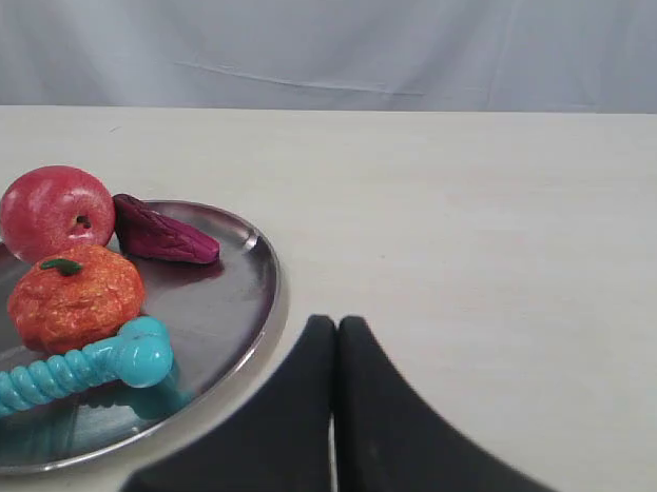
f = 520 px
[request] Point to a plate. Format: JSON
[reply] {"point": [258, 292]}
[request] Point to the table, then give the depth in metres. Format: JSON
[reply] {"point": [485, 235], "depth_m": 0.456}
